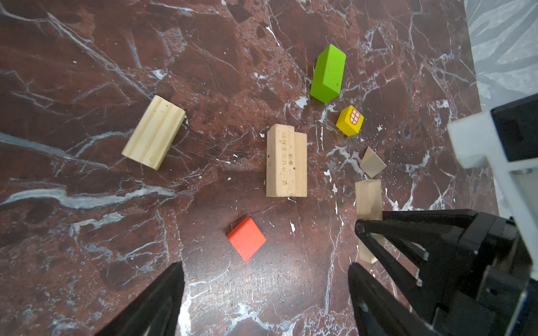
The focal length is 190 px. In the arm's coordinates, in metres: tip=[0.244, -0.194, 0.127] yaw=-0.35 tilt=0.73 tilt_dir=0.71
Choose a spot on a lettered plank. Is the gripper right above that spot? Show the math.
Lettered plank: at (146, 148)
Spot straight below the gripper: (220, 235)
Error right in the picture ~ -0.072 m
Error up in the picture ~ 0.078 m
Picture right, in the arm's axes = (cos(yaw), sin(yaw)) = (cos(-0.35), sin(-0.35)) = (0.939, -0.343)
Picture up, in the arm's axes = (-sin(yaw), cos(yaw)) = (0.343, 0.939)
Move = error right * picture right + error up * picture up = -0.072 * (0.939, -0.343) + 0.078 * (0.343, 0.939) = (-0.041, 0.098) m
New position = tip + move = (0.244, -0.194) + (-0.041, 0.098) = (0.203, -0.096) m
Distance to move = sqrt((-0.041)**2 + 0.098**2) = 0.106 m
Lined up (within 0.02 m)? 0.106 >= 0.02, so no
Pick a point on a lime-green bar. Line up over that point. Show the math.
Lime-green bar: at (324, 91)
Spot straight below the gripper: (220, 235)
Error right in the picture ~ 0.128 m
Error up in the picture ~ 0.170 m
Picture right, in the arm's axes = (cos(yaw), sin(yaw)) = (cos(-0.35), sin(-0.35)) = (0.939, -0.343)
Picture up, in the arm's axes = (-sin(yaw), cos(yaw)) = (0.343, 0.939)
Move = error right * picture right + error up * picture up = 0.128 * (0.939, -0.343) + 0.170 * (0.343, 0.939) = (0.179, 0.116) m
New position = tip + move = (0.244, -0.194) + (0.179, 0.116) = (0.423, -0.078) m
Distance to move = sqrt(0.179**2 + 0.116**2) = 0.213 m
Lined up already (within 0.02 m)? 0.213 >= 0.02, so no
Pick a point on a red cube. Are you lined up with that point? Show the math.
Red cube: at (247, 239)
Spot straight below the gripper: (220, 235)
Error right in the picture ~ 0.025 m
Error up in the picture ~ -0.004 m
Picture right, in the arm's axes = (cos(yaw), sin(yaw)) = (cos(-0.35), sin(-0.35)) = (0.939, -0.343)
Picture up, in the arm's axes = (-sin(yaw), cos(yaw)) = (0.343, 0.939)
Move = error right * picture right + error up * picture up = 0.025 * (0.939, -0.343) + (-0.004) * (0.343, 0.939) = (0.022, -0.012) m
New position = tip + move = (0.244, -0.194) + (0.022, -0.012) = (0.266, -0.206) m
Distance to move = sqrt(0.022**2 + (-0.012)**2) = 0.025 m
Lined up (within 0.02 m)? 0.025 >= 0.02, so no
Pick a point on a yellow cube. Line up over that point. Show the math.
Yellow cube: at (350, 119)
Spot straight below the gripper: (220, 235)
Error right in the picture ~ 0.174 m
Error up in the picture ~ 0.140 m
Picture right, in the arm's axes = (cos(yaw), sin(yaw)) = (cos(-0.35), sin(-0.35)) = (0.939, -0.343)
Picture up, in the arm's axes = (-sin(yaw), cos(yaw)) = (0.343, 0.939)
Move = error right * picture right + error up * picture up = 0.174 * (0.939, -0.343) + 0.140 * (0.343, 0.939) = (0.211, 0.072) m
New position = tip + move = (0.244, -0.194) + (0.211, 0.072) = (0.455, -0.122) m
Distance to move = sqrt(0.211**2 + 0.072**2) = 0.223 m
Lined up already (within 0.02 m)? 0.223 >= 0.02, so no
